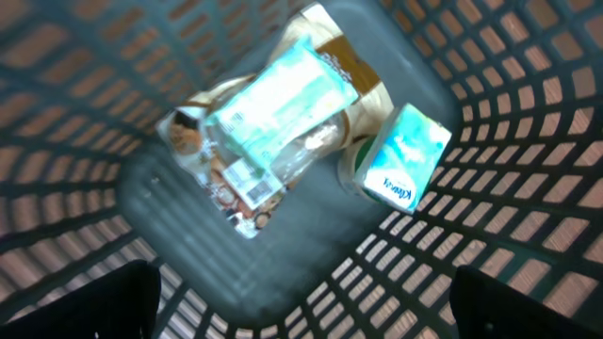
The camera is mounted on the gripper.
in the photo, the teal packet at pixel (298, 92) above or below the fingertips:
above
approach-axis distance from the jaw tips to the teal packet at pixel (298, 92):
0.217m
